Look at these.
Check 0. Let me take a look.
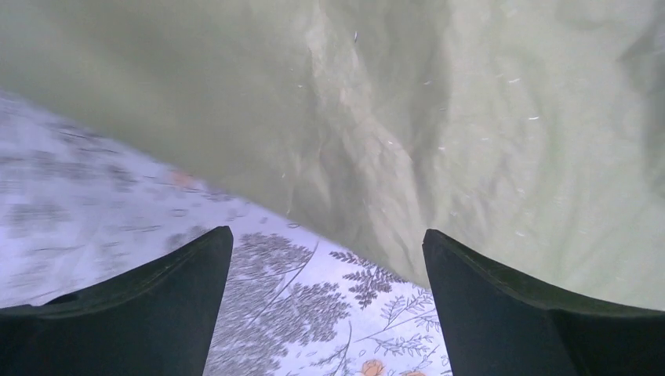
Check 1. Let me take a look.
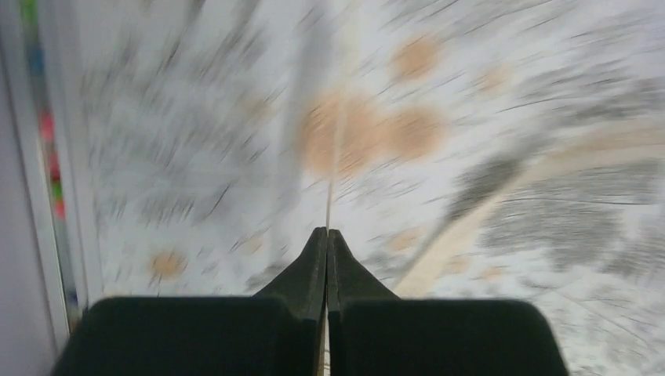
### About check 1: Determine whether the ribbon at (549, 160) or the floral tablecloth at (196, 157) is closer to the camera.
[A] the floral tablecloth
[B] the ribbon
[A]

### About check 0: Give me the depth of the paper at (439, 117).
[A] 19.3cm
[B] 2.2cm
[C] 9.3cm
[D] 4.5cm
[A]

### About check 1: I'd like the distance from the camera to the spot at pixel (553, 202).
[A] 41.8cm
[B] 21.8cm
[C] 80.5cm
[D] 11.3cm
[B]

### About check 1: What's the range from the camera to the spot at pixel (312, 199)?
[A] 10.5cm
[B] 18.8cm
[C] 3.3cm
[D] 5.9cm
[B]

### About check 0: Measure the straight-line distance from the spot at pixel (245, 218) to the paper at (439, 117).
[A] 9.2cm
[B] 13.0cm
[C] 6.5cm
[B]

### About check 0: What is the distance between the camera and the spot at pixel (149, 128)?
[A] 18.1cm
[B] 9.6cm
[A]

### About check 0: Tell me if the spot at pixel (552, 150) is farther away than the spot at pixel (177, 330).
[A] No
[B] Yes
[B]

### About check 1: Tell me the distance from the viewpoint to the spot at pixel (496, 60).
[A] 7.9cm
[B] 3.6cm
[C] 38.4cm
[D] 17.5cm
[D]

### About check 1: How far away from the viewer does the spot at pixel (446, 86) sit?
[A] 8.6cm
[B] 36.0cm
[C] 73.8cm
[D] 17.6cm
[D]

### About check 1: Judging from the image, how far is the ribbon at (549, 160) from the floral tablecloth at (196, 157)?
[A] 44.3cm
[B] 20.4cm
[B]

